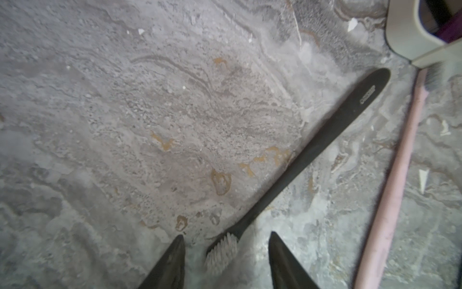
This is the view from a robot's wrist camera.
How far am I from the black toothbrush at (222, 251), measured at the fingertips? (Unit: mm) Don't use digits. Seven millimetres
